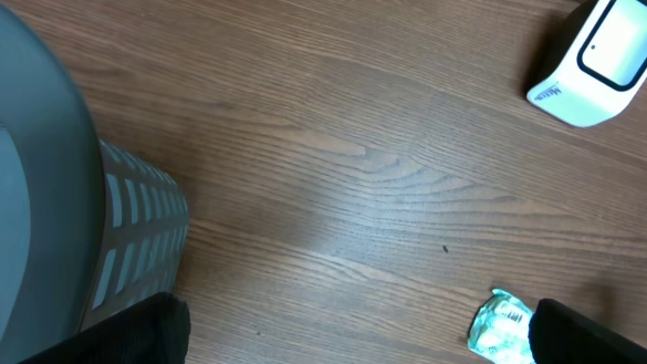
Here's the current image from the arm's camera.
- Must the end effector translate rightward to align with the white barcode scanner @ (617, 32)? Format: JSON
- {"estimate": true}
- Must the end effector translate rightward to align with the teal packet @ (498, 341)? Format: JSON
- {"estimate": true}
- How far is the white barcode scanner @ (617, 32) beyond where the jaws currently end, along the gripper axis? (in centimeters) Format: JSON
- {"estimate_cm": 31.9}
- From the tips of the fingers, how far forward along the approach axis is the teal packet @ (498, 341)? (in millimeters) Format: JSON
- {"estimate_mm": 209}
